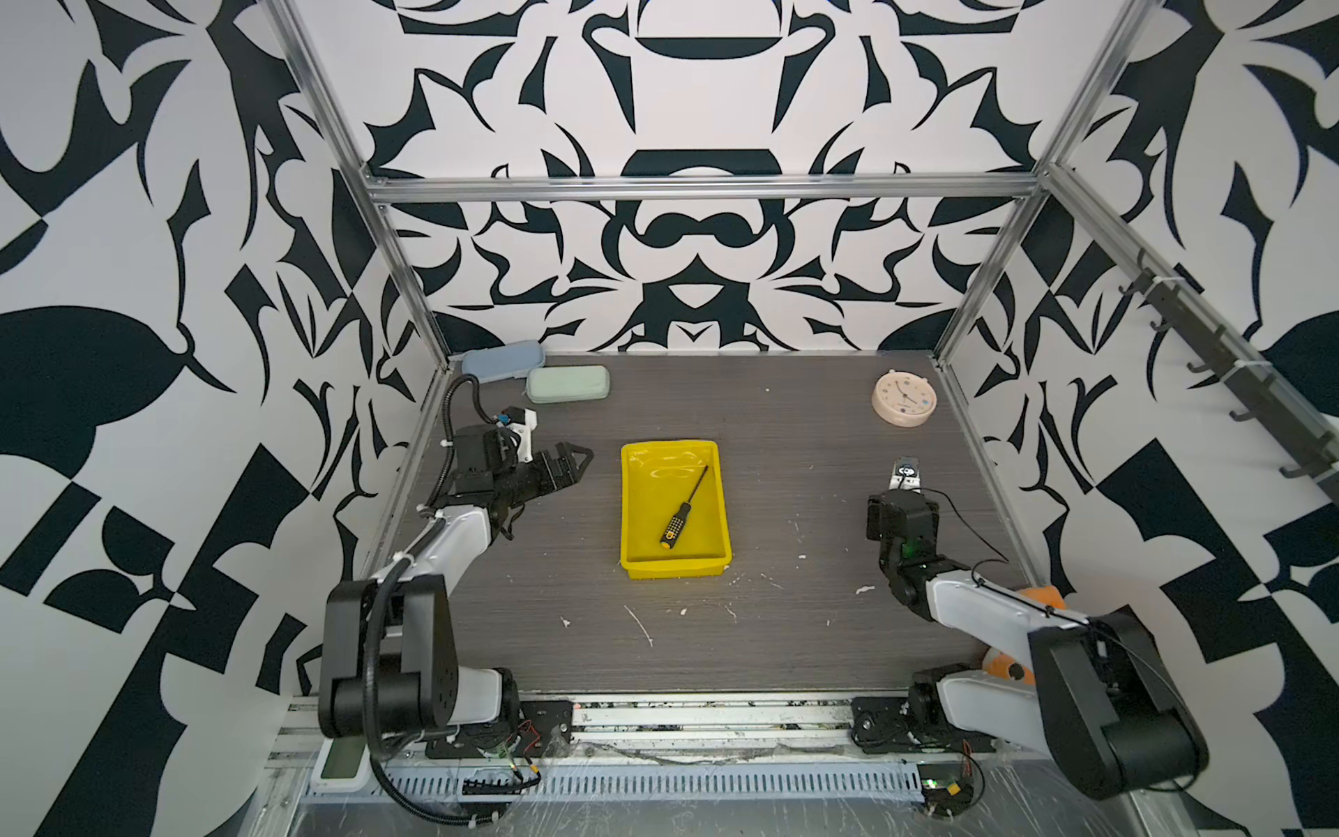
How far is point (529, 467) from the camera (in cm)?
80.1
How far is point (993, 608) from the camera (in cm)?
54.7
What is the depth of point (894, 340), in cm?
124.3
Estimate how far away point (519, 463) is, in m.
0.800
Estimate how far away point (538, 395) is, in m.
1.133
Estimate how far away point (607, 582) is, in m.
0.899
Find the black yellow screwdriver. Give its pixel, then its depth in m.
(674, 526), 0.930 m
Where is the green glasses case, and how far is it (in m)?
(545, 386), 1.145 m
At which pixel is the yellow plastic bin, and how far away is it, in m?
(676, 521), 0.933 m
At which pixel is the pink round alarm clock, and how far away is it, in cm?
(903, 399), 112.2 cm
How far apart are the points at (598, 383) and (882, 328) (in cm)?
66.9
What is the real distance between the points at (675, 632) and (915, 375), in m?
0.748
